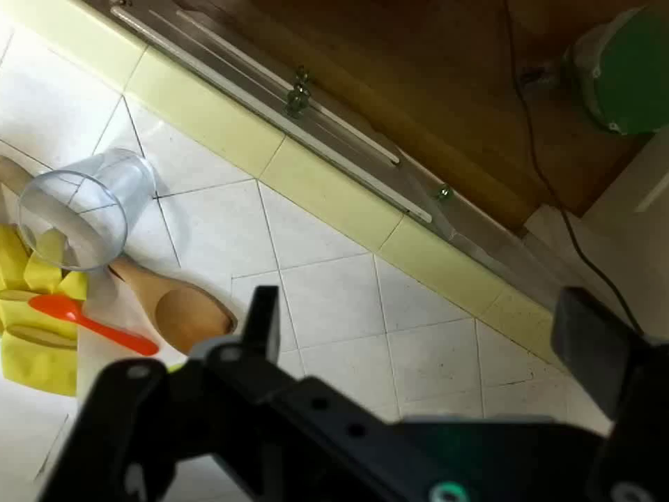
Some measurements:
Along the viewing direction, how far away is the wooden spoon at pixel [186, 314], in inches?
around 22.5 inches
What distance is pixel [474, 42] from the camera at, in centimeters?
around 136.1 centimeters
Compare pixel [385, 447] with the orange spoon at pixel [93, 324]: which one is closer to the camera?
pixel [385, 447]
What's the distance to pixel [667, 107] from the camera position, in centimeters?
around 122.1 centimeters
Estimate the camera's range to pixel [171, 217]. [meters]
around 0.550 meters
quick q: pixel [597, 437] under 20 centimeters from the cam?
yes
